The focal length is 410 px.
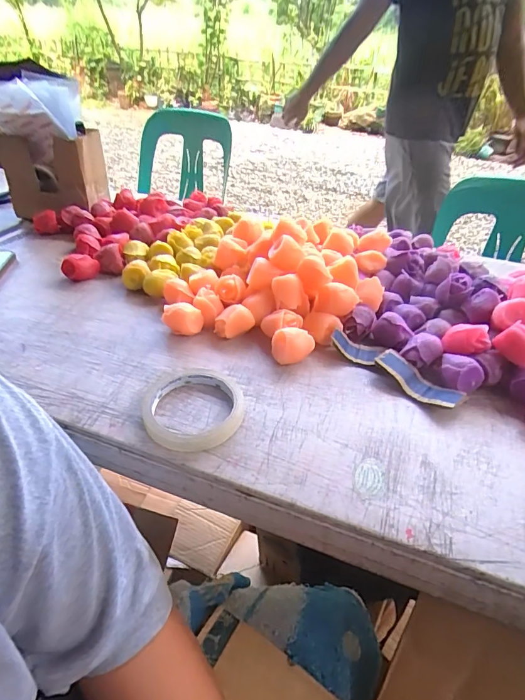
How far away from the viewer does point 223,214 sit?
2.384 feet

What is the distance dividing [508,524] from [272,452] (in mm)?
188

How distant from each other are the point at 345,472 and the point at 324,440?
0.115 ft

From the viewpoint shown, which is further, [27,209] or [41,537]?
[27,209]

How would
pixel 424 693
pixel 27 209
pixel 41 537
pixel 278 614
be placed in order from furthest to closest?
pixel 27 209 → pixel 278 614 → pixel 424 693 → pixel 41 537

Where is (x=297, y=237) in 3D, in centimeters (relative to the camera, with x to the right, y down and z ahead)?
(4.4, -13.8, 51.2)

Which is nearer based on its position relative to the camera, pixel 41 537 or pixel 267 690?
pixel 41 537

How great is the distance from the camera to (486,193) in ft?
3.229

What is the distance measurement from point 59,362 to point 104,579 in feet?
0.779

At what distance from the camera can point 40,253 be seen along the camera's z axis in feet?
2.125

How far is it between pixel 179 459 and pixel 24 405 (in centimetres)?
14.8

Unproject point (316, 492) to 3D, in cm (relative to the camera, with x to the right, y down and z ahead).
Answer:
(4.3, 11.3, 32.9)

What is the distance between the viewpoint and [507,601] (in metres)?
0.286

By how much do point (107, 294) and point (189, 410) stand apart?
0.812 feet

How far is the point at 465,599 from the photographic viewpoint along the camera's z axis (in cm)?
30.0

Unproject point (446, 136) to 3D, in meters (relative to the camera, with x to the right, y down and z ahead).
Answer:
(0.647, -0.751, 1.457)

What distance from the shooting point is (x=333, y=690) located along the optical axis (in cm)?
37.7

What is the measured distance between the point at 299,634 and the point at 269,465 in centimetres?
18.5

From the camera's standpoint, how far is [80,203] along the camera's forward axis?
71.4 cm

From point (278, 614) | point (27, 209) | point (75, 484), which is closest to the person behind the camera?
point (75, 484)

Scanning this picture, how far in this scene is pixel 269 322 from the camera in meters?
0.472

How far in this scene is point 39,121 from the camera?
2.041ft
